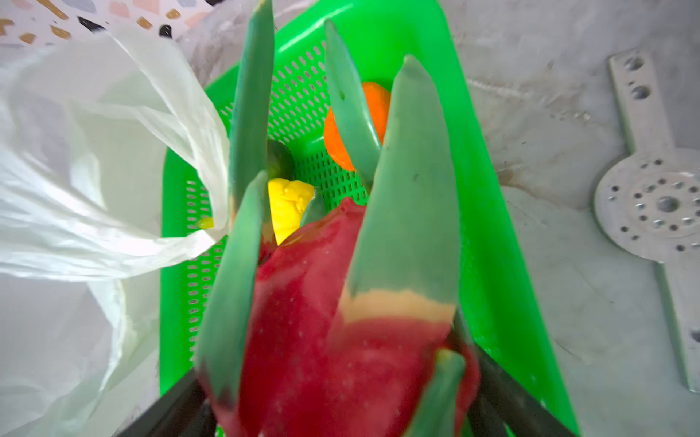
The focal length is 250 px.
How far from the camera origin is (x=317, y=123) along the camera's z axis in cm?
25.1

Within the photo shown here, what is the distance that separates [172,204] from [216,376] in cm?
21.3

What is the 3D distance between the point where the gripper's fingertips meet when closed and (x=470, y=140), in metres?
0.107

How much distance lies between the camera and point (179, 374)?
0.622ft

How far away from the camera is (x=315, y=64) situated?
0.664 feet

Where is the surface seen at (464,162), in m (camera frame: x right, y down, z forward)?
(0.059, -0.025, 0.121)

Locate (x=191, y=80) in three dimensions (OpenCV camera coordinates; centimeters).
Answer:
(-9.5, -7.9, 15.1)

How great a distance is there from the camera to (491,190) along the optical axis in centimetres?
11.1

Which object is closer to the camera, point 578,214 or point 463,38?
point 578,214

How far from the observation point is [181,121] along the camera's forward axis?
0.485 ft

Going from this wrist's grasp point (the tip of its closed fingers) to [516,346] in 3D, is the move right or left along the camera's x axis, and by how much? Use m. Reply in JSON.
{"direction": "right", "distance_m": 0.075}

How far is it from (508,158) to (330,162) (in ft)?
0.520

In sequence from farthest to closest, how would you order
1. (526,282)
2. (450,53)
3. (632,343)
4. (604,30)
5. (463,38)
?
(463,38)
(604,30)
(632,343)
(450,53)
(526,282)

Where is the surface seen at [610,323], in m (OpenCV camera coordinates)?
(0.169, 0.063, 0.156)

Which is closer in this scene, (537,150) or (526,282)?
(526,282)

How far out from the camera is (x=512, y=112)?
195 millimetres

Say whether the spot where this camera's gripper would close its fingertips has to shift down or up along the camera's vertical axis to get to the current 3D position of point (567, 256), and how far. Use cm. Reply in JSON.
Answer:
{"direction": "up", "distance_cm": 2.5}

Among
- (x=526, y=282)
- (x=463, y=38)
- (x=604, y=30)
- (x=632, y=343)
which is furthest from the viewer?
(x=463, y=38)

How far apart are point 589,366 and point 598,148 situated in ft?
0.446

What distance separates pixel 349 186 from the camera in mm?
245

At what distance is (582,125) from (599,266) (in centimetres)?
9.2

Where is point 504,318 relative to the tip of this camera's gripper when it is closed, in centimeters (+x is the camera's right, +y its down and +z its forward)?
(7.2, -0.8, 1.6)

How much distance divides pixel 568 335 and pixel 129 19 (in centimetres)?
73.2

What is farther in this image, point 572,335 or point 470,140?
point 572,335

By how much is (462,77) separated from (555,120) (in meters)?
0.113

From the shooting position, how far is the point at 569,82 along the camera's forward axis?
7.09 inches

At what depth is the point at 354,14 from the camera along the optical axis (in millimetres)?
172
